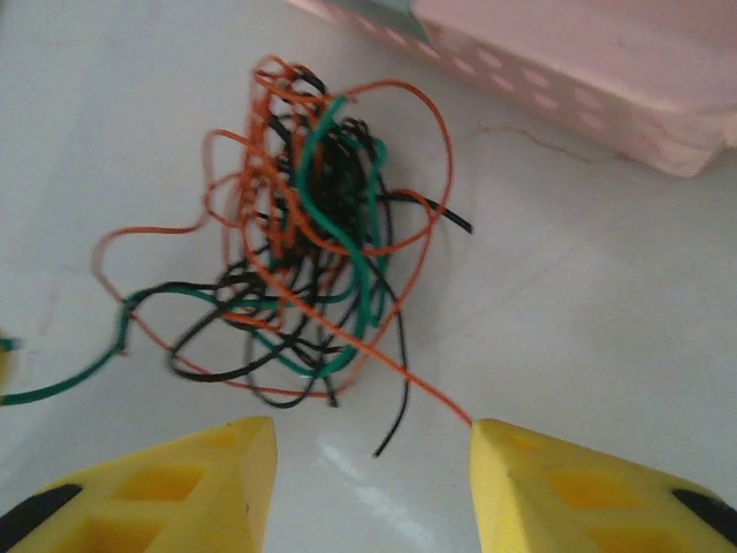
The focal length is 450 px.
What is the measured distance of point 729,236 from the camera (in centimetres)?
12.5

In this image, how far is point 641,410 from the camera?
0.131 meters

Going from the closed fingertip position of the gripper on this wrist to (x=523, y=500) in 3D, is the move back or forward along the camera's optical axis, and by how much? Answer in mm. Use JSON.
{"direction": "back", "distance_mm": 30}

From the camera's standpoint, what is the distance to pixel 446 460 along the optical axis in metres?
0.158

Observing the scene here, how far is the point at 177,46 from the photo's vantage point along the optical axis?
248 millimetres

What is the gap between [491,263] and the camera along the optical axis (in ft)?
0.513

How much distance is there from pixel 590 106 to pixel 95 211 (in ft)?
0.898

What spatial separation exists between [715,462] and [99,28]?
377mm

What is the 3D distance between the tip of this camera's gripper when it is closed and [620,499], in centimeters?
4.6

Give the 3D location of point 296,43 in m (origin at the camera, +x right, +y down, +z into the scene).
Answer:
(-0.032, -0.107, 0.207)

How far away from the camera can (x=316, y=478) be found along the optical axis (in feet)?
0.599

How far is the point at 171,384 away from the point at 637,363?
20.5 centimetres

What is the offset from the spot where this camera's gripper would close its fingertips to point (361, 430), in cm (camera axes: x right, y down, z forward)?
(-0.3, 2.6, 8.1)

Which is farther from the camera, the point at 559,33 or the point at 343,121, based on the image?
the point at 343,121

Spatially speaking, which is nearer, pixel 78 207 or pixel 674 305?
pixel 674 305

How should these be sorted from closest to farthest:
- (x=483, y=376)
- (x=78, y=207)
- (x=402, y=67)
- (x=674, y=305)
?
(x=674, y=305) < (x=483, y=376) < (x=402, y=67) < (x=78, y=207)

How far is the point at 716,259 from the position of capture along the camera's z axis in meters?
0.126

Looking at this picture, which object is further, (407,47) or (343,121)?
(343,121)

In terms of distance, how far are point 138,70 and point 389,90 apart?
171mm

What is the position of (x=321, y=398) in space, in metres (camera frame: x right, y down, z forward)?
(-0.018, 0.049, 0.184)

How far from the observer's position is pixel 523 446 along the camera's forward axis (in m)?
0.077

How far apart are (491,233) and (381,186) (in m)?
0.046

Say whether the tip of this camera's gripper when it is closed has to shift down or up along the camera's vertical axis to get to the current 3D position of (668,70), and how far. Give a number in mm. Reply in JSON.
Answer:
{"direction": "up", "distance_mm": 63}

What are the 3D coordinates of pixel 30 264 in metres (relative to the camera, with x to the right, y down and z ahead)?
(-0.228, -0.008, 0.304)

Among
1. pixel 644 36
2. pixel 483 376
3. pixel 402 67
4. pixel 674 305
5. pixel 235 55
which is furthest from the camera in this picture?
pixel 235 55

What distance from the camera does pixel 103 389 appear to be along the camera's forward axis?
25.5 centimetres

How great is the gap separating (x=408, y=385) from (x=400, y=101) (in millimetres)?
110
